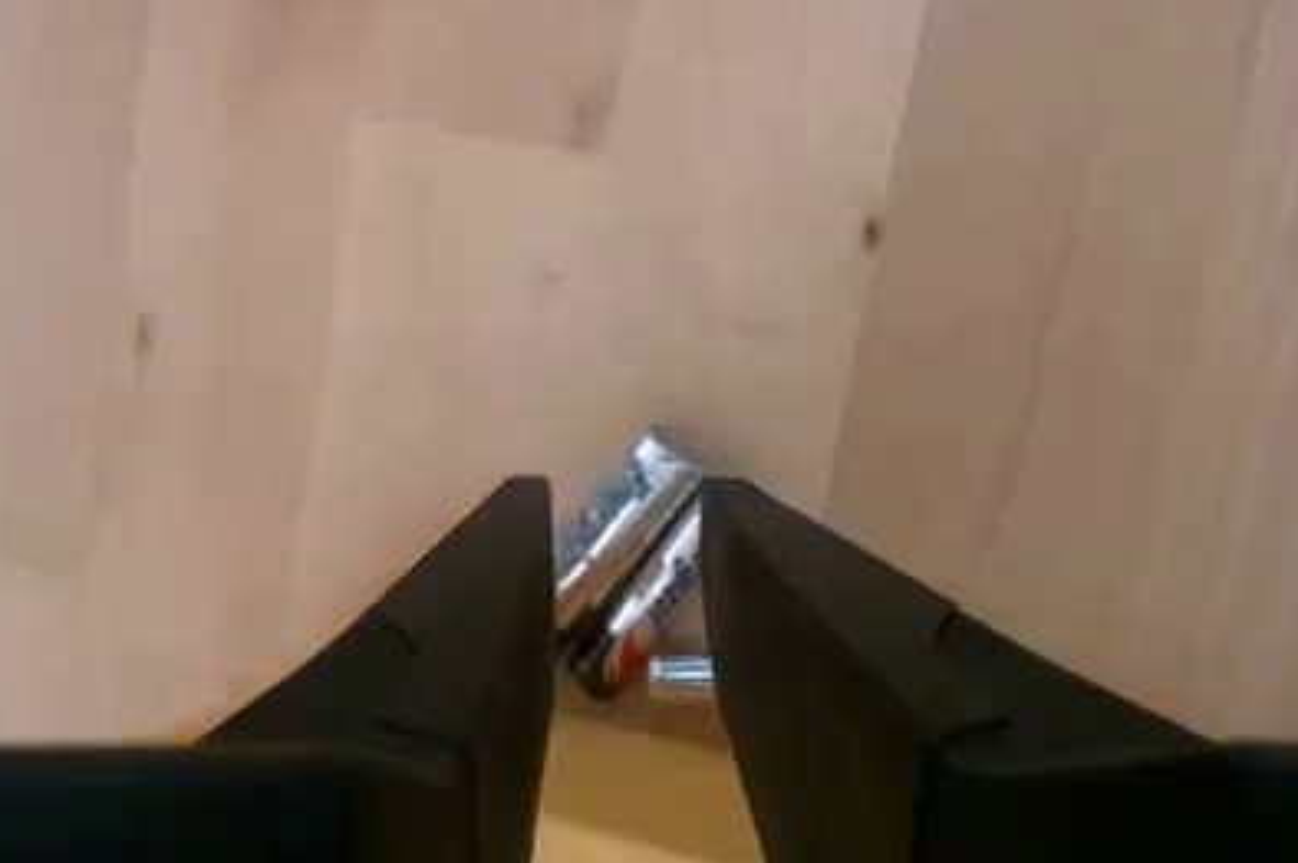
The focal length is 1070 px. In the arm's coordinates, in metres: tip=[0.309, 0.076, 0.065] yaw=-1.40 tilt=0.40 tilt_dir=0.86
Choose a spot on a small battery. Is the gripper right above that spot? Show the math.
Small battery: at (614, 653)
Going straight down, the gripper lands at: (731, 430)
Gap right in the image: about -0.020 m
Gap up in the image: about -0.039 m
Image right, in the arm's axes = (cos(yaw), sin(yaw)) = (cos(-1.40), sin(-1.40)) = (0.170, -0.985)
Image up, in the arm's axes = (-sin(yaw), cos(yaw)) = (0.985, 0.170)
Move = gap right * image right + gap up * image up = -0.020 * (0.170, -0.985) + (-0.039) * (0.985, 0.170) = (-0.042, 0.013) m
Goal = tip + move = (0.309, 0.076) + (-0.042, 0.013) = (0.267, 0.089) m
Length of the move = sqrt((-0.042)^2 + 0.013^2) = 0.044 m
Lined up (within 0.02 m)? 0.044 >= 0.02, so no
